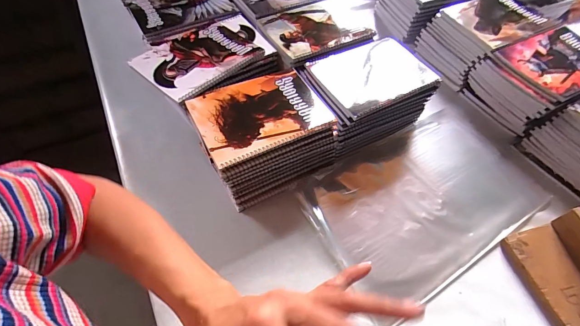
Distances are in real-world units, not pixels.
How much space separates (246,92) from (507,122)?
518 millimetres

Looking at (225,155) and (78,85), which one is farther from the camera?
(78,85)

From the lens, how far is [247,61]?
575mm

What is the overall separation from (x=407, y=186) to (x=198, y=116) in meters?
0.38

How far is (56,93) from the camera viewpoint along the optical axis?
138.7cm

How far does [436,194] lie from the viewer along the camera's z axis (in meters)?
0.56

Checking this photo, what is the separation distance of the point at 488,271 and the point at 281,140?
369 mm

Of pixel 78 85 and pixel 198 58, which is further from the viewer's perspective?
pixel 78 85

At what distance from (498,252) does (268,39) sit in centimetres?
54.3

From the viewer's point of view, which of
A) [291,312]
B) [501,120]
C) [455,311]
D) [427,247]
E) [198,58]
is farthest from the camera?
[501,120]

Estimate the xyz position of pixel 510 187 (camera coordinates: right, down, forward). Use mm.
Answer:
(394, 44, 566)

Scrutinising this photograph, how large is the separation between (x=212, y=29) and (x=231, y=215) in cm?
36.9

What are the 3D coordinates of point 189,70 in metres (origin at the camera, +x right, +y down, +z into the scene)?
(-0.176, -0.163, 0.553)

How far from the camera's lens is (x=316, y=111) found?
50.5 cm

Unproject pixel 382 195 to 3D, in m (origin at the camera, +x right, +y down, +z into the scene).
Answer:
(0.163, 0.058, 0.558)

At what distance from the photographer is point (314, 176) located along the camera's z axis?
0.56m

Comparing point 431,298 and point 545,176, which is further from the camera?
point 545,176

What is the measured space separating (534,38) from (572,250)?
0.41 meters

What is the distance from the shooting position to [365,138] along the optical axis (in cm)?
58.0

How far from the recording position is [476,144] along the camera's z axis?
62.1 centimetres

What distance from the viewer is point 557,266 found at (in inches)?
18.57

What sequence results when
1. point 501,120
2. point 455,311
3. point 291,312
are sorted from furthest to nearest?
1. point 501,120
2. point 455,311
3. point 291,312

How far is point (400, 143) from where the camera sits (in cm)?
61.3
